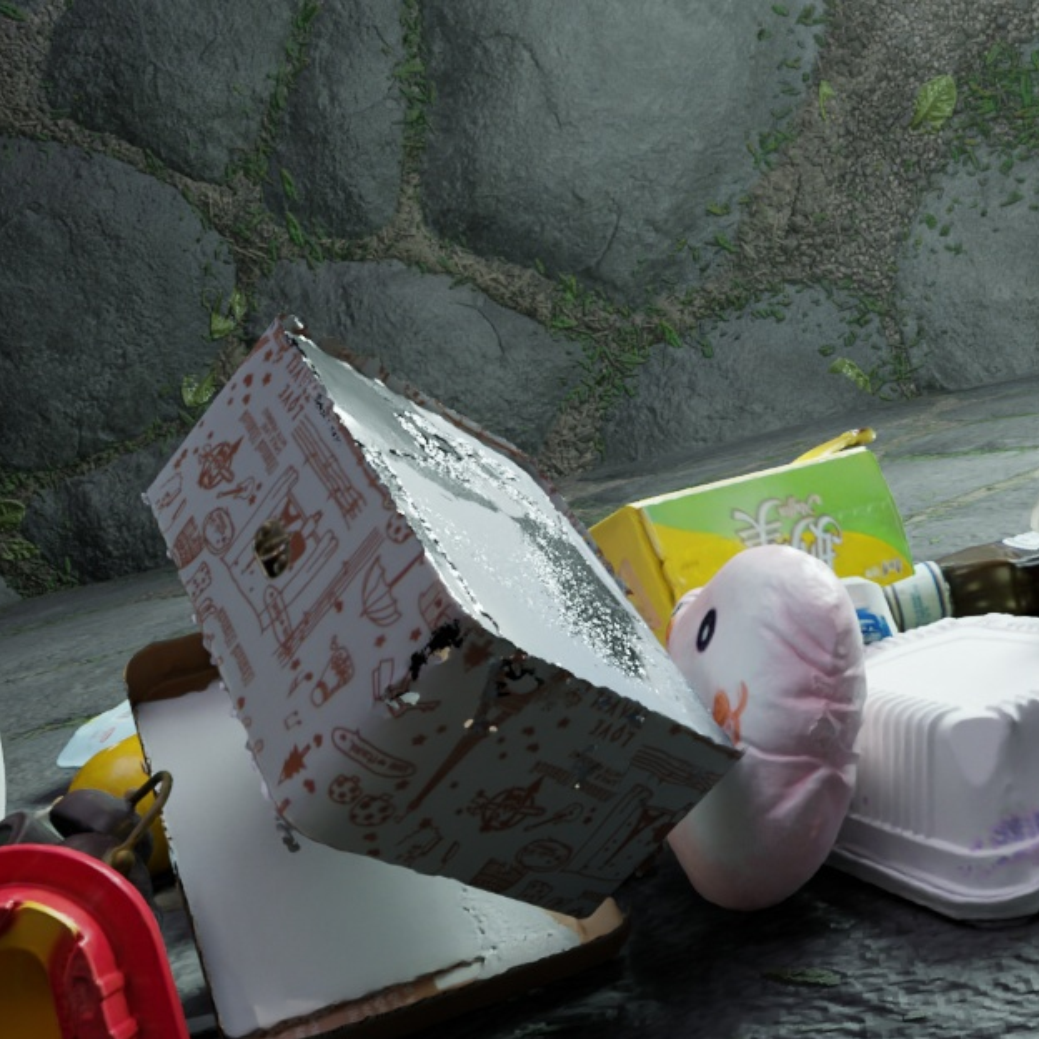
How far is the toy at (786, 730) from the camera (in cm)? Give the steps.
Edges: (770, 543), (765, 907)
True size: about 12.7 cm
Apparent size = sqrt((770 - 765)^2 + (907 - 543)^2) = 364 px
Focal length: about 1530 px
Depth = focal length * true size / apparent size = 1530 * 12.7 / 364 = 53.4 cm
